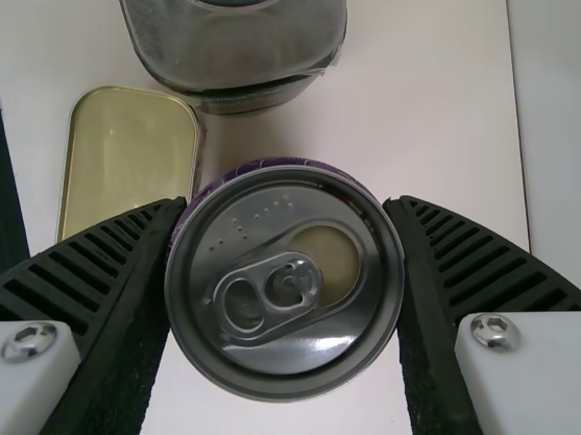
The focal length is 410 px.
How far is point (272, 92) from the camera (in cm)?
13.6
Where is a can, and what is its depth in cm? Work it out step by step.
Position in the image: (283, 284)
Edge pixels: (284, 158), (284, 401)
Span in the image = 401 - 158 = 243 px
Physical span ≈ 5.5 cm
Depth = focal length * physical span / span in the image = 410 * 5.5 / 243 = 9.3 cm
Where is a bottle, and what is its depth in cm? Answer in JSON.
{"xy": [237, 17], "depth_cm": 10.0}
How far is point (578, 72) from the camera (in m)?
0.220
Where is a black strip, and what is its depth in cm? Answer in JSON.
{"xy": [2, 216], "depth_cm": 21.8}
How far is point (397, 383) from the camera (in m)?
0.261
